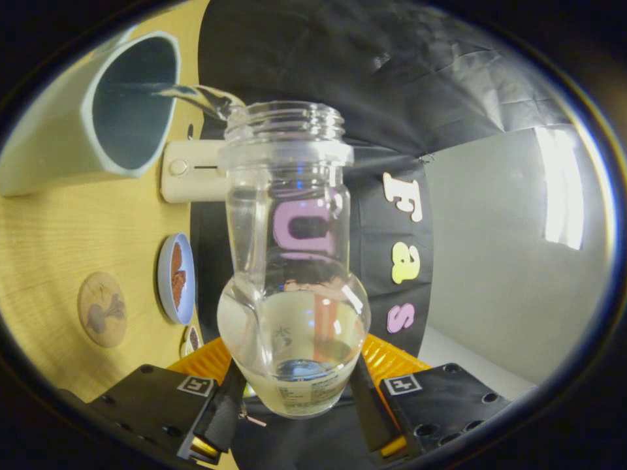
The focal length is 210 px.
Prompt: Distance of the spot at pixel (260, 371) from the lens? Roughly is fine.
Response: 67 millimetres

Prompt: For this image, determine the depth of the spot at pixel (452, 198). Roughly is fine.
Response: 1464 millimetres

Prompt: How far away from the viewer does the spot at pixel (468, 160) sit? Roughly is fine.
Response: 1223 millimetres

